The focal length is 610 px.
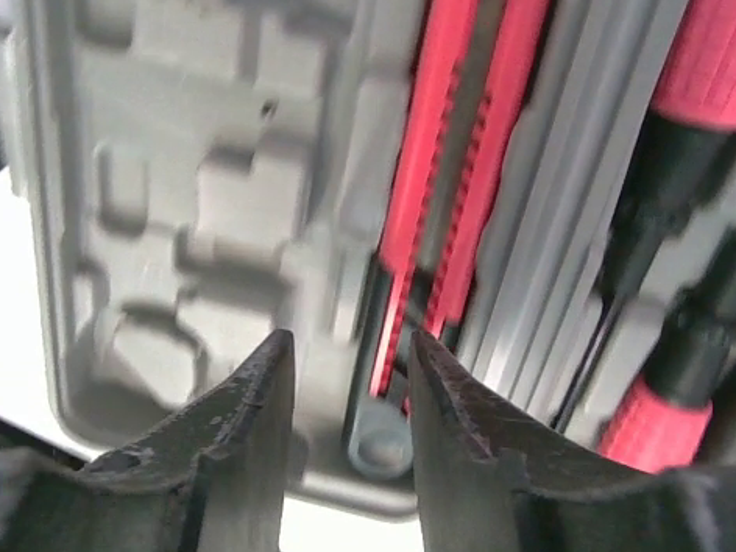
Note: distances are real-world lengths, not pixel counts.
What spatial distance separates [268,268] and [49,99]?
6.8cm

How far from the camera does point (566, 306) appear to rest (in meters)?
0.149

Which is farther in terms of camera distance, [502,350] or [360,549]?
[360,549]

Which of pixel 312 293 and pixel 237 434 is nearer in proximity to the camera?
pixel 237 434

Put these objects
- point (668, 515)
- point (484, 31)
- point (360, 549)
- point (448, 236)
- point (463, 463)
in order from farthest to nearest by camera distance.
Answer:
point (360, 549) > point (448, 236) > point (484, 31) > point (463, 463) > point (668, 515)

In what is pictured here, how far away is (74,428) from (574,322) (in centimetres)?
15.2

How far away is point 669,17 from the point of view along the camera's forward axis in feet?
0.379

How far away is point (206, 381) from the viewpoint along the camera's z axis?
0.625 feet

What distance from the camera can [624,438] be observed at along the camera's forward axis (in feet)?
0.527

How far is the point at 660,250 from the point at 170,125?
12.3 centimetres

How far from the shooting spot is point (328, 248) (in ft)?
0.535

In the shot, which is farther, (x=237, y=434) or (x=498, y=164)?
(x=498, y=164)

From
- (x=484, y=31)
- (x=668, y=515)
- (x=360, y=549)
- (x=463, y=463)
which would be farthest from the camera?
(x=360, y=549)

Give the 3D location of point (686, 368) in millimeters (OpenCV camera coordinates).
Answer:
(78, 23, 150)

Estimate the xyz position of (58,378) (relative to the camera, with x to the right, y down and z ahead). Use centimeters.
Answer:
(-9.5, 3.1, 18.5)

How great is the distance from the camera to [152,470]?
69mm

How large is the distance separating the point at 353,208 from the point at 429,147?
0.086 ft

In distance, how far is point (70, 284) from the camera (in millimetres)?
172

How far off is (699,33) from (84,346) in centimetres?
17.9

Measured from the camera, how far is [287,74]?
13.7cm

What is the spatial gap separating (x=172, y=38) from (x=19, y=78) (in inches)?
1.43

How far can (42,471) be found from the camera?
0.036 meters

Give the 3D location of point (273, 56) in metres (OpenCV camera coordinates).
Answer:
(-0.021, -0.048, 0.134)
